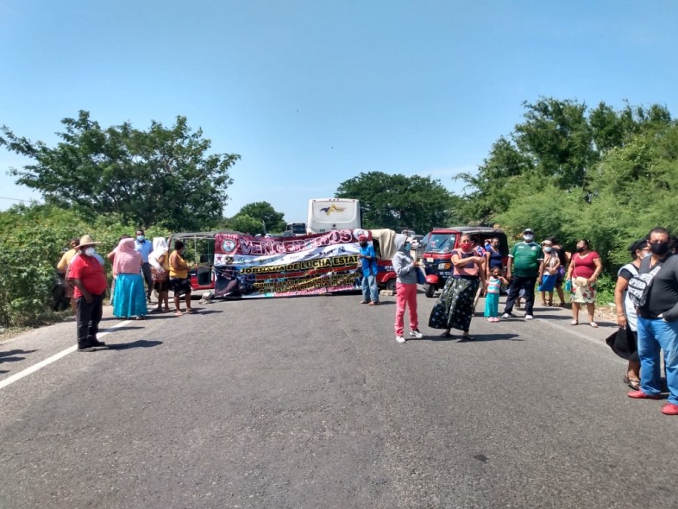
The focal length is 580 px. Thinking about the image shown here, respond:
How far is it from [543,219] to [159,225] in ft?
73.1

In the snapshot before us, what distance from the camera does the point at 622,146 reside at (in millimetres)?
27035

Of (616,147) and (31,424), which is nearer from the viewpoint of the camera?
(31,424)

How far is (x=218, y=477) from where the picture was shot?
4124 millimetres

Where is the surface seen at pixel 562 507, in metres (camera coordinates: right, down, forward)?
(1.40, 1.58, 3.64)

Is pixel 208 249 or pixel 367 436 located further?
pixel 208 249

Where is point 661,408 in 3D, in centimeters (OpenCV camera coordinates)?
(311, 148, 561)

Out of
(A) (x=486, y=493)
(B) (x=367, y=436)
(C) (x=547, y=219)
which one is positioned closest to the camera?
(A) (x=486, y=493)

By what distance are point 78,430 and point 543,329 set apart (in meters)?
7.99

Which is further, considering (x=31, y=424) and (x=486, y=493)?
(x=31, y=424)

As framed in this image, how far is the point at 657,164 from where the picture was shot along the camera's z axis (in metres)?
17.6

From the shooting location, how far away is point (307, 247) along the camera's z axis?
16686mm

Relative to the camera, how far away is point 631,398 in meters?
5.92

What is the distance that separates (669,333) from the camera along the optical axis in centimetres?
558

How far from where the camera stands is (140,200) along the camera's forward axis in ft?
111

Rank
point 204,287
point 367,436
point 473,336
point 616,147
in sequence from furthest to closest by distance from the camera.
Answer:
point 616,147, point 204,287, point 473,336, point 367,436

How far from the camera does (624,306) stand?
643 cm

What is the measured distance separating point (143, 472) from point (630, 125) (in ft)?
94.6

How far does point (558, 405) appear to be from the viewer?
18.6 ft

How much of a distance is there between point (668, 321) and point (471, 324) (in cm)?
550

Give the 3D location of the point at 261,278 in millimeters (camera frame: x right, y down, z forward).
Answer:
(-2168, 667, 16325)

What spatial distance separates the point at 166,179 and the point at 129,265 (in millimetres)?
23942

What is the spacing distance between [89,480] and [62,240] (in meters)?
11.2
